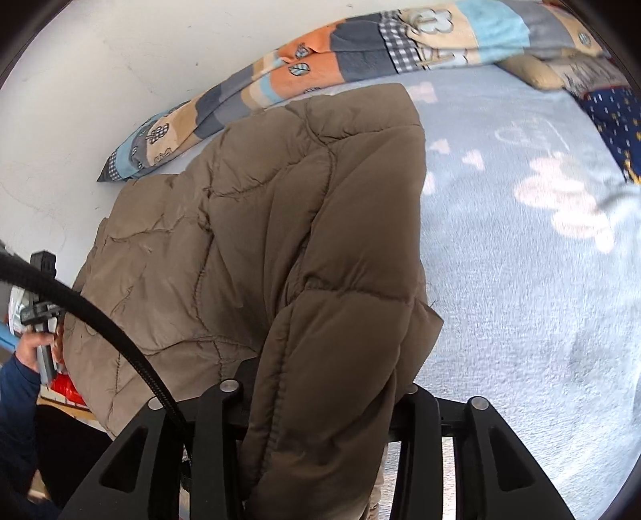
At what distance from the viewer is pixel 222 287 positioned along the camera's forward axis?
12.7 centimetres

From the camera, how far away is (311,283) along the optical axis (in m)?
0.087

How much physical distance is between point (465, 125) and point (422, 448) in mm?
356

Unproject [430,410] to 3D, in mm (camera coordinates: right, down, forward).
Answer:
(36, 41, 62)

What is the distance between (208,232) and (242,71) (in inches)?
26.73

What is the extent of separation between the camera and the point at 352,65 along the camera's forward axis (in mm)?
393

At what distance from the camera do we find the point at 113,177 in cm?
75.5

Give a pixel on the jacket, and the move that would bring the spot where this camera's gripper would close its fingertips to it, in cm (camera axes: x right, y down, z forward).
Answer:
(261, 239), offset (-2.9, -5.5, -0.7)

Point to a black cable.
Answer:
(100, 320)

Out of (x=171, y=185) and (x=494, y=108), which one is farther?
(x=494, y=108)

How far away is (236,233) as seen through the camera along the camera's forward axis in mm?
125

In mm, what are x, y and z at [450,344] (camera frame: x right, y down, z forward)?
(92, 46, 146)

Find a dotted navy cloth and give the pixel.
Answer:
(613, 107)

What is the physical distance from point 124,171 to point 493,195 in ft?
3.862

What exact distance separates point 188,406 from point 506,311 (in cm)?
19.3

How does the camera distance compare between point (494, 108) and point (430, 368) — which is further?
point (494, 108)

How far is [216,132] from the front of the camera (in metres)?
0.627

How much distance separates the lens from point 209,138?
0.635 meters

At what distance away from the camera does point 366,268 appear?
80mm

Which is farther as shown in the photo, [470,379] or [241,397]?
[470,379]
